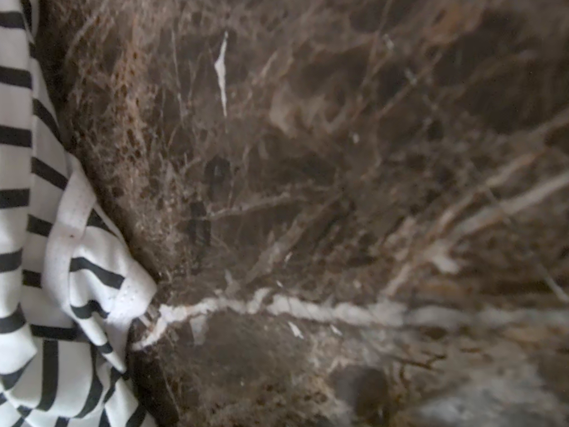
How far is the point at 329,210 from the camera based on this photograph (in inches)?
3.57

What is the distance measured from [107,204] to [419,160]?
116mm

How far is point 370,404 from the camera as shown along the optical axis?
9.5 cm

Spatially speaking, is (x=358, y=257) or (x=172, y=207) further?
(x=172, y=207)

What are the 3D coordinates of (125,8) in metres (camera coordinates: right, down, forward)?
(-0.049, -0.058, 0.115)

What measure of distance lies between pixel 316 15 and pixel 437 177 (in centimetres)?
4.0

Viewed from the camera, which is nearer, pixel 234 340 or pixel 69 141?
pixel 234 340

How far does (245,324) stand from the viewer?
0.374ft

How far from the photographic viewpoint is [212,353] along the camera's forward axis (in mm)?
126

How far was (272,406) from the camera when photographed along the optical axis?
11.5cm

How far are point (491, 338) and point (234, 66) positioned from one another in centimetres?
8.1

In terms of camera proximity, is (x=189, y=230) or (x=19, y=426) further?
(x=19, y=426)

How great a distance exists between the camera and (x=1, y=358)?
0.118 meters

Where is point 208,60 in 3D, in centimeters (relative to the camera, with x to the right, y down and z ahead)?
(-2.1, -3.8, 10.2)

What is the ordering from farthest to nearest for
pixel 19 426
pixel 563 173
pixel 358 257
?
1. pixel 19 426
2. pixel 358 257
3. pixel 563 173

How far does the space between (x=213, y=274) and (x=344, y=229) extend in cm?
4.8

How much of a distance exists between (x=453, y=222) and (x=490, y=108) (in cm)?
2.0

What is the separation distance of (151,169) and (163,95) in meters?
0.024

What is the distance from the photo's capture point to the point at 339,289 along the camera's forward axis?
0.307 ft

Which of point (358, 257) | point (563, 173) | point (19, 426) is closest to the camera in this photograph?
point (563, 173)

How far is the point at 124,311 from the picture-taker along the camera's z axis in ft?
0.448

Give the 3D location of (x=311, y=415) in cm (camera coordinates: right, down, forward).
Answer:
(0.8, 5.5, 10.7)

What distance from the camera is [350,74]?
82 mm
